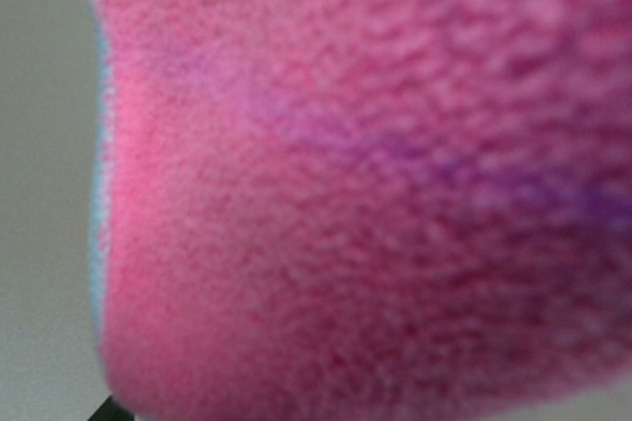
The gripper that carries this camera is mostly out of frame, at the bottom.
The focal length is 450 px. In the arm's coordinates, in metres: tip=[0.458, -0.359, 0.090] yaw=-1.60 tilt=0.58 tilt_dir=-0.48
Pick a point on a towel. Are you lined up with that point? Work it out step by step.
Towel: at (376, 223)
Spot straight below the gripper: (265, 406)
Error right in the picture: about 0.002 m
Error up in the picture: about 0.027 m
Picture right, in the arm's axes = (cos(yaw), sin(yaw)) = (cos(-1.60), sin(-1.60)) = (-0.029, -1.000)
Picture up, in the arm's axes = (-sin(yaw), cos(yaw)) = (1.000, -0.029)
Move = error right * picture right + error up * picture up = 0.002 * (-0.029, -1.000) + 0.027 * (1.000, -0.029) = (0.027, -0.003) m
New position = tip + move = (0.458, -0.359) + (0.027, -0.003) = (0.485, -0.362) m
Distance to move = sqrt(0.027^2 + (-0.003)^2) = 0.027 m
Lined up (within 0.02 m)? 0.027 >= 0.02, so no
